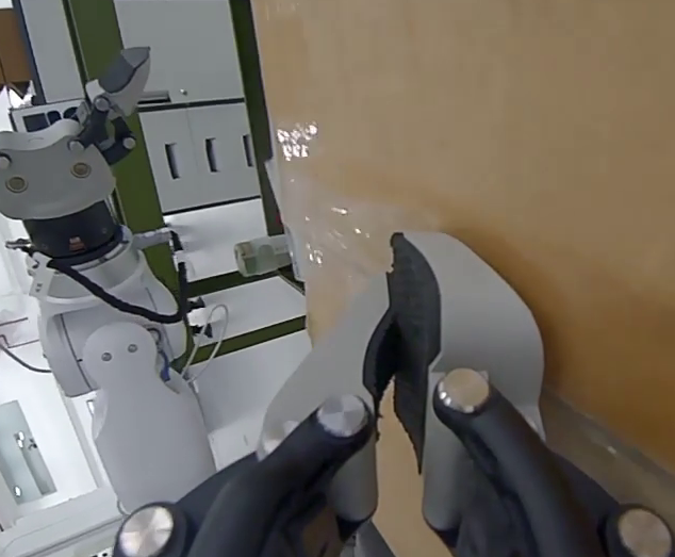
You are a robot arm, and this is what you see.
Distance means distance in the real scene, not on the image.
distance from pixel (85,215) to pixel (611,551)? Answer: About 38.1 cm
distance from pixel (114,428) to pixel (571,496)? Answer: About 41.6 cm
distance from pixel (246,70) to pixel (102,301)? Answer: About 81.8 cm
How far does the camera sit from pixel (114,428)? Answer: About 41.8 cm
